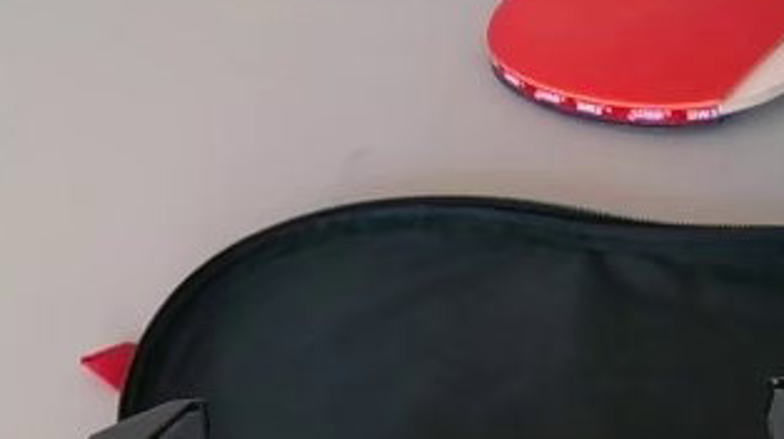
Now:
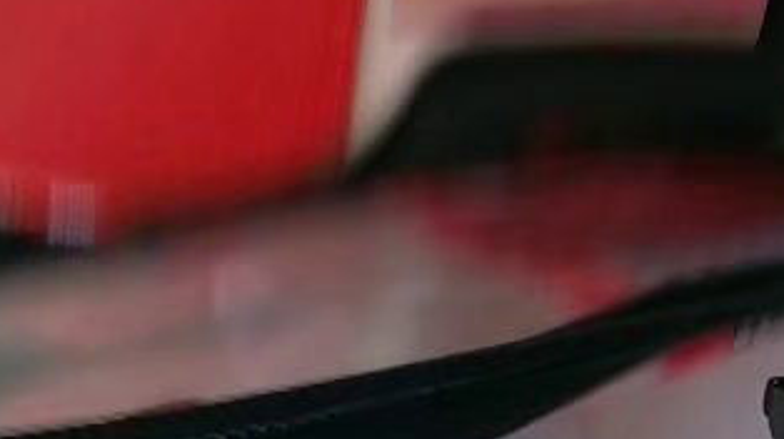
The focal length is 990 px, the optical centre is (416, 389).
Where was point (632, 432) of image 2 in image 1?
out of view
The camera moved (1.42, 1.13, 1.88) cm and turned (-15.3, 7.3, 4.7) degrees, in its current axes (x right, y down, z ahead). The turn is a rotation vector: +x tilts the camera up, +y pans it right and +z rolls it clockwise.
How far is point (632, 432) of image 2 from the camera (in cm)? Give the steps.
Match in image 1: out of view, so can't triangulate
Depth by eye ≈ 23.8 cm
